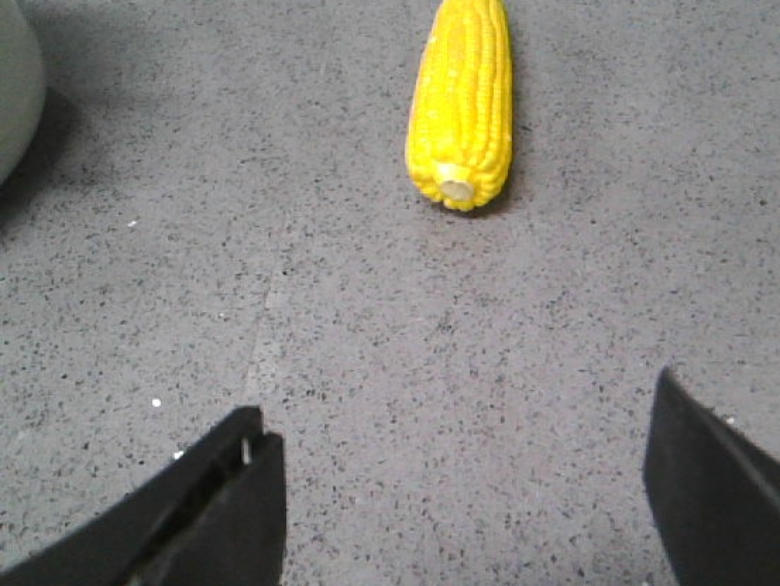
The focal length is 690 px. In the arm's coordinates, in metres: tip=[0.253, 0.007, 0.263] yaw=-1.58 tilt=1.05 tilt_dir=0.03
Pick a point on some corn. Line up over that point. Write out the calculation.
Corn: pixel (459, 129)
Where the gripper would land: below the image
Error right in the image: about -0.007 m
Error up in the image: about 0.205 m
Image right, in the arm's axes = (cos(yaw), sin(yaw)) = (cos(-1.58), sin(-1.58)) = (-0.009, -1.000)
Image up, in the arm's axes = (-sin(yaw), cos(yaw)) = (1.000, -0.009)
Move = error right * image right + error up * image up = -0.007 * (-0.009, -1.000) + 0.205 * (1.000, -0.009) = (0.205, 0.005) m
New position = tip + move = (0.253, 0.007) + (0.205, 0.005) = (0.458, 0.012) m
Distance to move = sqrt(0.205^2 + 0.005^2) = 0.205 m
Lined up already (within 0.02 m)? 0.205 >= 0.02, so no
